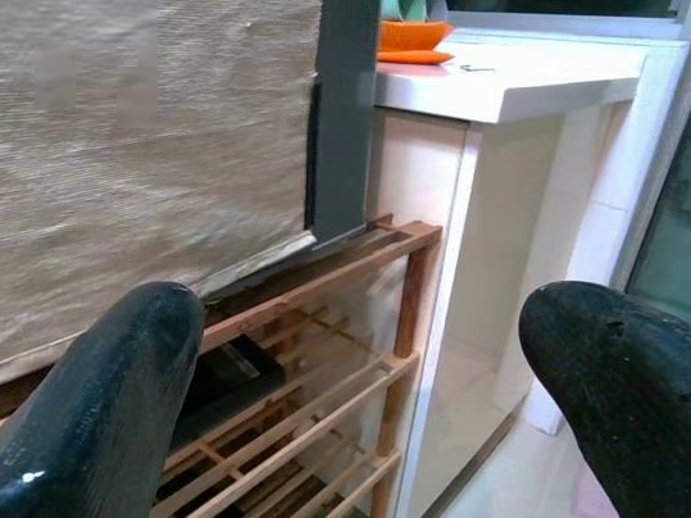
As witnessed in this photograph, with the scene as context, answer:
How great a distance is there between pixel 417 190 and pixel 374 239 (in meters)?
0.096

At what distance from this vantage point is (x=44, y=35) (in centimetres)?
24.1

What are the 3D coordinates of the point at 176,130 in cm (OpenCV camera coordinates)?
(-10.3, -7.8, 30.9)

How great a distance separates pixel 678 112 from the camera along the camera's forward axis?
3.098ft

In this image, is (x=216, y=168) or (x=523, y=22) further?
(x=523, y=22)

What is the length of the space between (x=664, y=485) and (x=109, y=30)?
294 millimetres

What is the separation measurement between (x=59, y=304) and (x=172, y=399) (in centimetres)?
23.6

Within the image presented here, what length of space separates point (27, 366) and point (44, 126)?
0.132 metres

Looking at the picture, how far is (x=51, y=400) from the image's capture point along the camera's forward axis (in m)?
0.060

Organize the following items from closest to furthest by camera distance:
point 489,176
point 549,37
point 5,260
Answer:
point 5,260, point 489,176, point 549,37

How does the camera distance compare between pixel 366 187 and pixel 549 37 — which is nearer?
pixel 366 187

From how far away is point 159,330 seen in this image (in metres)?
0.081

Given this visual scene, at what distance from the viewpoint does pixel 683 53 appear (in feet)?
2.900

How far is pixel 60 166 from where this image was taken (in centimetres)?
26.3

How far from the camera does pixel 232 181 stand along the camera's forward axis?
35.8cm

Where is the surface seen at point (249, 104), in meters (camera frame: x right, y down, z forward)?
(-0.066, -0.105, 0.350)

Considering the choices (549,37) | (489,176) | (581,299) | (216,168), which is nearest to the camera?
(581,299)

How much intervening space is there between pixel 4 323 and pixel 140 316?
0.239 meters

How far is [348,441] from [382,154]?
418mm

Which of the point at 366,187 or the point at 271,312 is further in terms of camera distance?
the point at 366,187

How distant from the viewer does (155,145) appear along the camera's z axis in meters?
0.302

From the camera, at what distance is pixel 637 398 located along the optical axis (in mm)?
72

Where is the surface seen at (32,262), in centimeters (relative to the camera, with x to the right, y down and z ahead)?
(-16.6, 0.2, 26.6)
